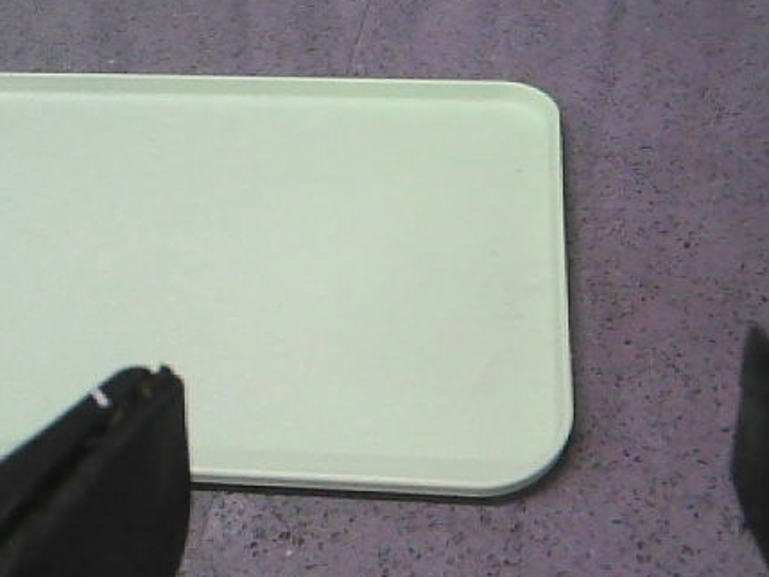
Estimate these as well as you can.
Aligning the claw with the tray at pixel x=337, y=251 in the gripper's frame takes 52 millimetres left and 105 millimetres down.
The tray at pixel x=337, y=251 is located 301 millimetres from the end effector's fingertips.
